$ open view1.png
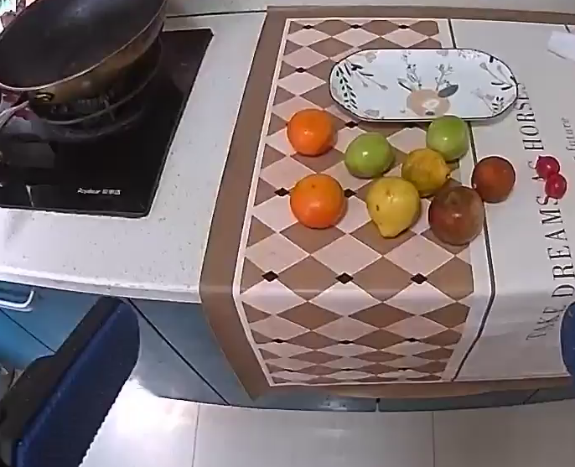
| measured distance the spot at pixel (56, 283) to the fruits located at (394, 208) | 44.1 cm |
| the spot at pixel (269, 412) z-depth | 126.5 cm |
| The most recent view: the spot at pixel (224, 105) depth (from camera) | 75.4 cm |
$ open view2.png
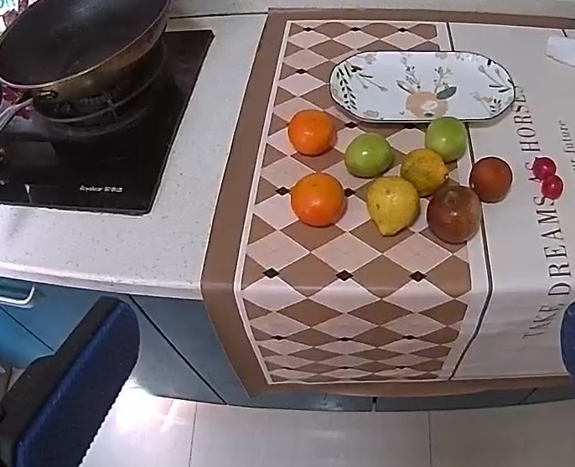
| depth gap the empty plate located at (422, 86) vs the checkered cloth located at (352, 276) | 15.0 cm |
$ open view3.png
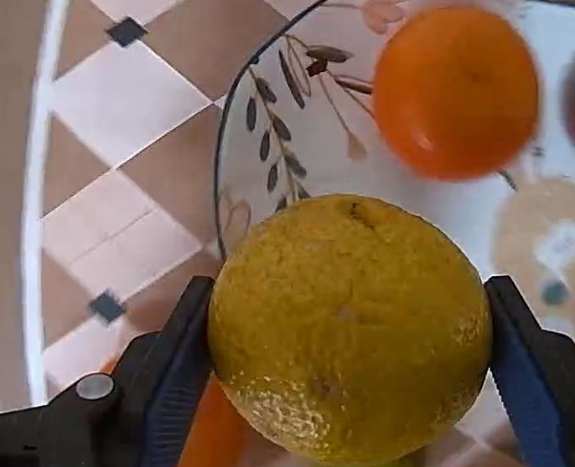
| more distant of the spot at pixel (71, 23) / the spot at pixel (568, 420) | The spot at pixel (71, 23) |
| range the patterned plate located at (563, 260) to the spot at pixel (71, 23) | 25.4 cm |
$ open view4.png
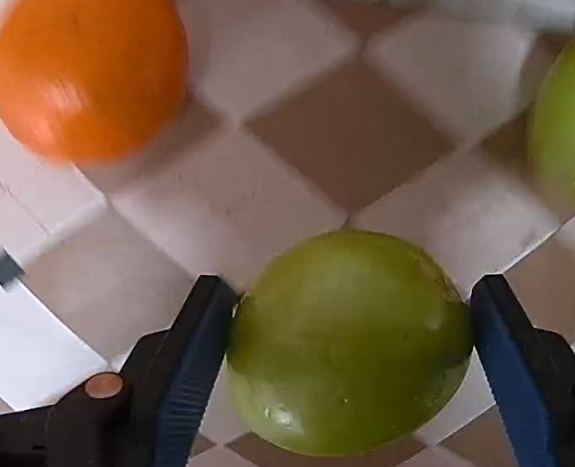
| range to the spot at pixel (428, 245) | 18.0 cm |
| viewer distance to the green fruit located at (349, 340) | 10.7 cm |
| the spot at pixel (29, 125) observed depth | 12.8 cm |
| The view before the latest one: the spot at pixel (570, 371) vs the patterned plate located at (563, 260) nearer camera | The spot at pixel (570, 371) |
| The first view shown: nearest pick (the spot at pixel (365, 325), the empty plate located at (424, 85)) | The spot at pixel (365, 325) |
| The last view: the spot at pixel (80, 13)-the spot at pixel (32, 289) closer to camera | The spot at pixel (80, 13) |
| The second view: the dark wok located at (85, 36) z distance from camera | 79.3 cm |
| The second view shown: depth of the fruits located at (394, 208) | 57.6 cm |
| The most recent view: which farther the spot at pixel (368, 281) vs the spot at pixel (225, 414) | The spot at pixel (225, 414) |
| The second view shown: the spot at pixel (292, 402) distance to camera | 121.3 cm |
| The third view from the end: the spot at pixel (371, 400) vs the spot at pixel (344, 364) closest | The spot at pixel (344, 364) |
